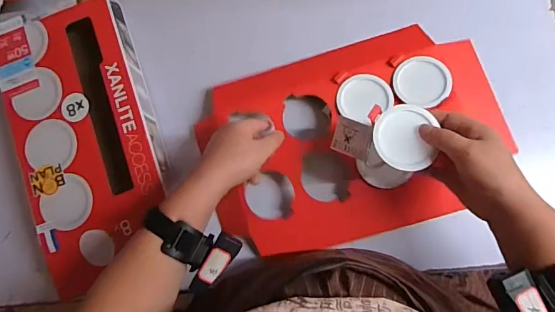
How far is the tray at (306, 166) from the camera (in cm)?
52.9
